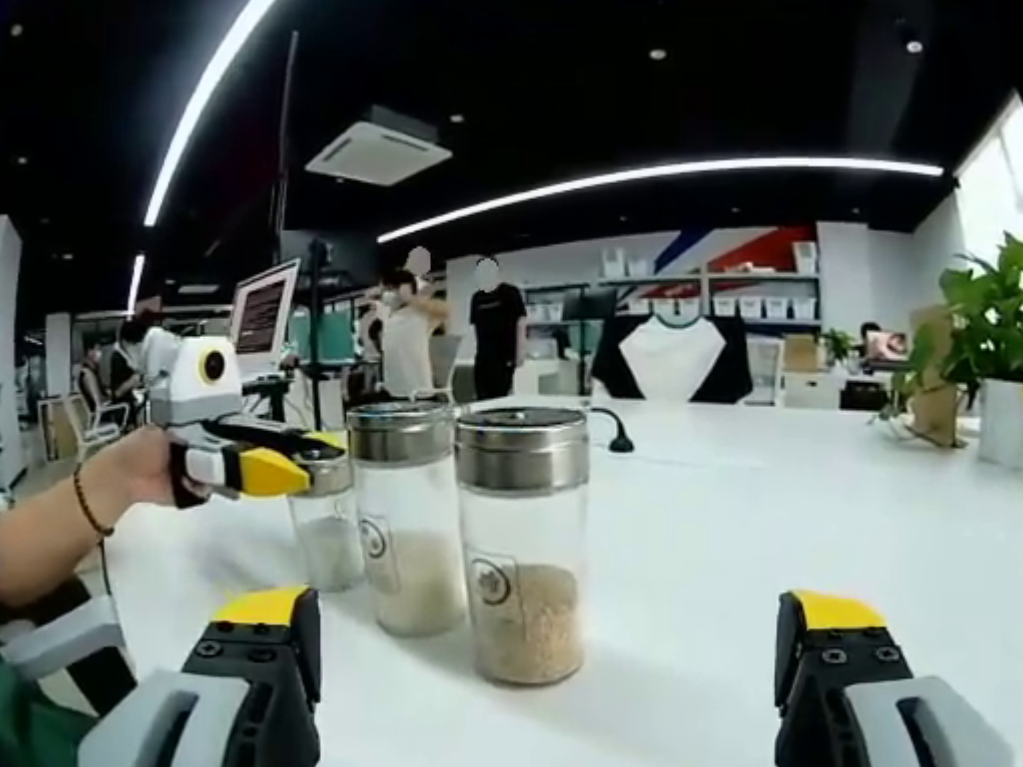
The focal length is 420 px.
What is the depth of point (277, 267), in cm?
78.5
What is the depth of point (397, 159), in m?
2.783
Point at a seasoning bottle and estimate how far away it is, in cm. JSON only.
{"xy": [519, 455], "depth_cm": 14.2}
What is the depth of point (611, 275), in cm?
513.2
